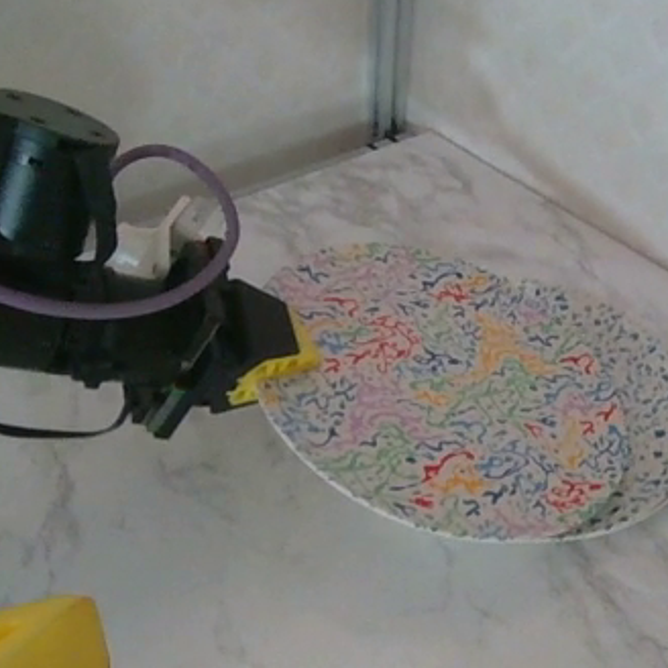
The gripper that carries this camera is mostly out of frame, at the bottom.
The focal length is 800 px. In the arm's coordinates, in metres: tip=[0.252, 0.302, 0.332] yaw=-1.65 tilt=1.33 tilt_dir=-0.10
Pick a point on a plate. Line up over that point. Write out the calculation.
Plate: at (483, 390)
Going straight down, the gripper lands: below the picture
Gap right in the picture ~ 0.055 m
Gap up in the picture ~ 0.337 m
Picture right, in the arm's axes = (cos(yaw), sin(yaw)) = (cos(-1.65), sin(-1.65)) = (-0.079, -0.997)
Picture up, in the arm's axes = (-sin(yaw), cos(yaw)) = (0.997, -0.079)
Move = gap right * picture right + gap up * picture up = 0.055 * (-0.079, -0.997) + 0.337 * (0.997, -0.079) = (0.332, -0.081) m
Target = tip + move = (0.252, 0.302) + (0.332, -0.081) = (0.584, 0.221) m
Length of the move = sqrt(0.332**2 + (-0.081)**2) = 0.342 m
Lined up already (within 0.02 m)? 0.342 >= 0.02, so no
